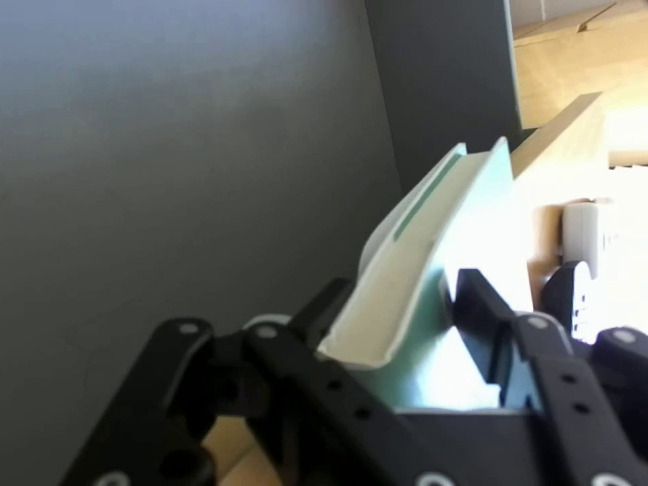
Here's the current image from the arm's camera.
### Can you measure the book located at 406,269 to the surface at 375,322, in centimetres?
roughly 3 centimetres

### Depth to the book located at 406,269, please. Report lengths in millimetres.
Roughly 162 millimetres from the viewpoint.

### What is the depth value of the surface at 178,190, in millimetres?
It's roughly 393 millimetres from the lens.

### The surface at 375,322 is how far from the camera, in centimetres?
14 centimetres.

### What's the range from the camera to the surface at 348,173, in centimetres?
Maybe 57 centimetres.

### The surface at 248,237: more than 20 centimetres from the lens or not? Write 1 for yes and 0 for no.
1

